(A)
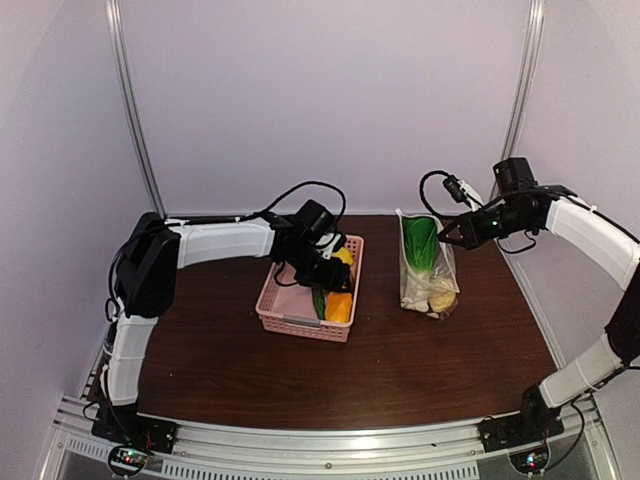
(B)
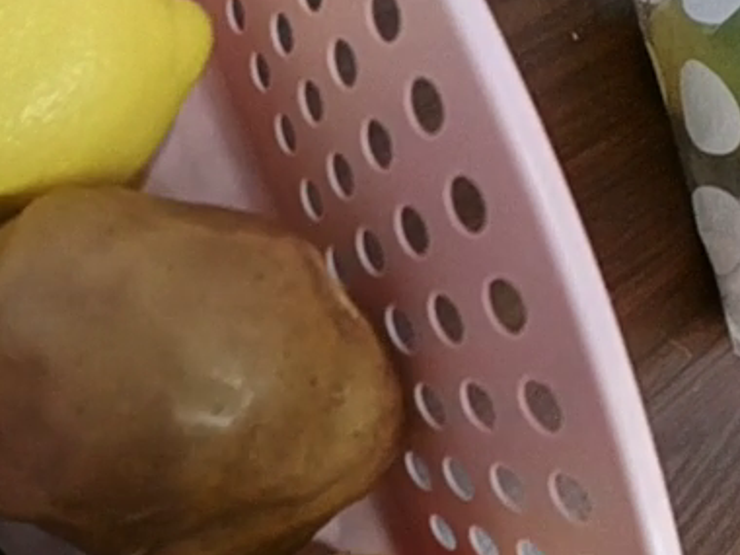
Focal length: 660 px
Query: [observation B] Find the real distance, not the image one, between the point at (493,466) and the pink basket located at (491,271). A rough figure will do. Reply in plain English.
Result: Around 35 millimeters, point to point.
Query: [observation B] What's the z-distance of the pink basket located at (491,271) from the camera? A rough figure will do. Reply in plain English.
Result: 90 millimeters or so.
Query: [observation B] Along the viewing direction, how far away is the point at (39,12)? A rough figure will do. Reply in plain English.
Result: Roughly 80 millimeters.
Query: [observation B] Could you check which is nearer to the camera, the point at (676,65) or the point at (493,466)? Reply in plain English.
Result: The point at (493,466), by the look of it.
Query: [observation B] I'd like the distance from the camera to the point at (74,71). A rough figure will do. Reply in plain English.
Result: The camera is 84 millimeters from the point at (74,71).
